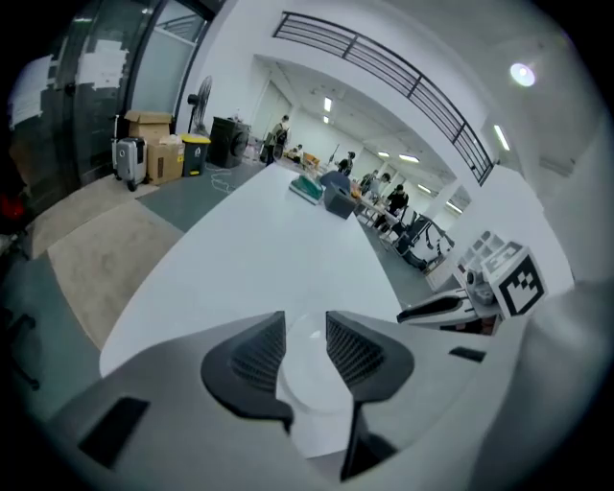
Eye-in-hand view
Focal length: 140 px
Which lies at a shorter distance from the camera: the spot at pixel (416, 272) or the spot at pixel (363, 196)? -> spot at pixel (416, 272)
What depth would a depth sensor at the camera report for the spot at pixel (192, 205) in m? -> 1.30
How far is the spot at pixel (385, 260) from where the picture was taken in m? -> 2.49
